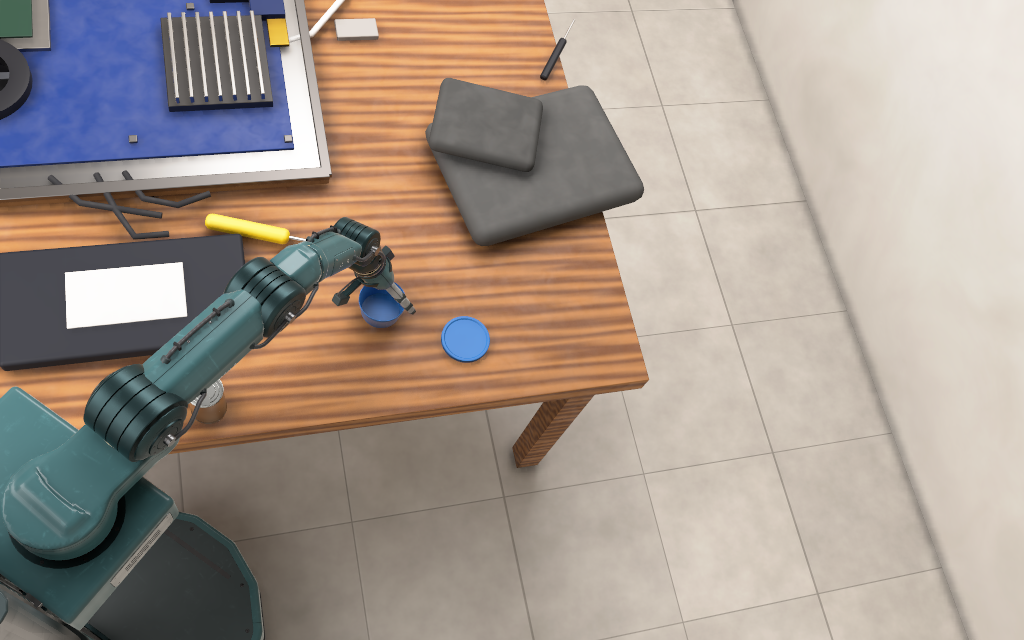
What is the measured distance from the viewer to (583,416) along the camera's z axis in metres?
2.68

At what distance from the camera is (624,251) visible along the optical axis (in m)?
2.93

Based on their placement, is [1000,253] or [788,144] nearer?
[1000,253]

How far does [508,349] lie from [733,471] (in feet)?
3.64

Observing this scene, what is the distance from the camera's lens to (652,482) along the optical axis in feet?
8.65

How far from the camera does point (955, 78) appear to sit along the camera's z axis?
96.55 inches

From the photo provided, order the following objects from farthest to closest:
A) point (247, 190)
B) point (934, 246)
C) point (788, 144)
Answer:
point (788, 144) → point (934, 246) → point (247, 190)

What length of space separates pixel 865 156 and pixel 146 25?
199.1 cm

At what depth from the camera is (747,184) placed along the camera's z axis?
312.8 cm

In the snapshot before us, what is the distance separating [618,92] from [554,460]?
128.9 cm

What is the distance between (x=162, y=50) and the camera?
76.71 inches

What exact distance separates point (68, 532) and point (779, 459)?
2034 mm

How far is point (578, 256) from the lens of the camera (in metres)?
1.98

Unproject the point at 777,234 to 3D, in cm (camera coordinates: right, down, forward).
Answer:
(84.7, -27.3, 306.9)

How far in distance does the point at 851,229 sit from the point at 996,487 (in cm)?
87.1

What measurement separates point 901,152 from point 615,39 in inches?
41.71

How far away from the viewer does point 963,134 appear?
2.45 metres

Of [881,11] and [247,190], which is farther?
[881,11]

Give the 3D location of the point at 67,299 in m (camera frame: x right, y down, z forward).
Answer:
(-0.782, -0.036, 1.692)

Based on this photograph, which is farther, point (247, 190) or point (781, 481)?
point (781, 481)

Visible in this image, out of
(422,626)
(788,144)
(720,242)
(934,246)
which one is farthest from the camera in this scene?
(788,144)

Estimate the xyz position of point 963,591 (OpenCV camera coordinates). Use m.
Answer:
(1.236, 0.743, 2.634)

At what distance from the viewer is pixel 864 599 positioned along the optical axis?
2622mm
